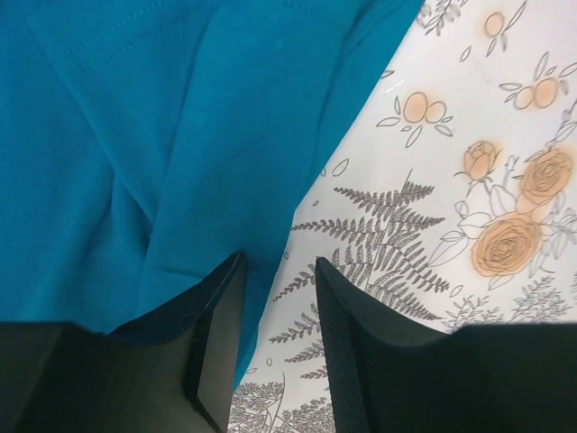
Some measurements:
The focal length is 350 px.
> What's the range from the camera to pixel (399, 21)? Tell me briefly.
Estimated at 5.3 inches.
> If I'm looking through this camera, how far away is pixel (160, 262)? Tell me briefly.
Estimated at 6.1 inches.
> Tell me: pixel (168, 154) or pixel (459, 251), which is nearer the camera? Tell me briefly.
The closer one is pixel (168, 154).
> depth of pixel (210, 121)
Tell me briefly.
It's 5.3 inches away.
> At what distance from the camera does pixel (332, 138) appear? Tell me briefly.
It's 6.0 inches away.
> Find the distance between pixel (146, 268) and the camera. Tell me briefly.
Maybe 6.1 inches.
